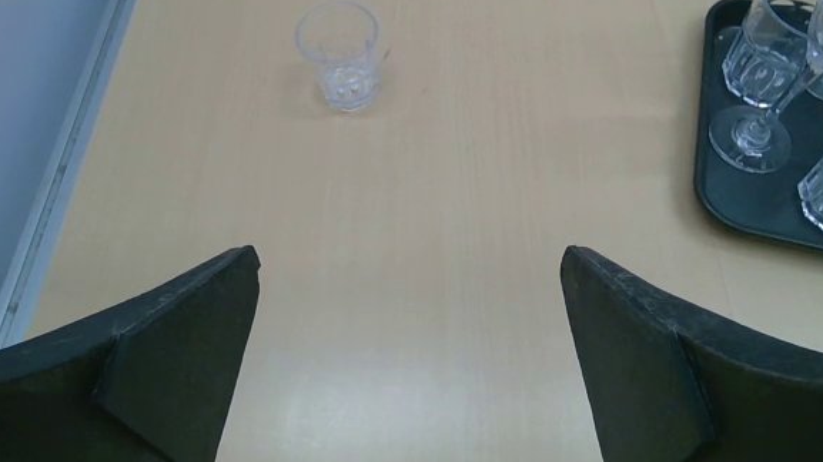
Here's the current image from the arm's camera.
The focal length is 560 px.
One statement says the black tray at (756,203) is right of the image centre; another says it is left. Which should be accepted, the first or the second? the first
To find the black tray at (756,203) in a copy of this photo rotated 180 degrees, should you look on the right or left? left
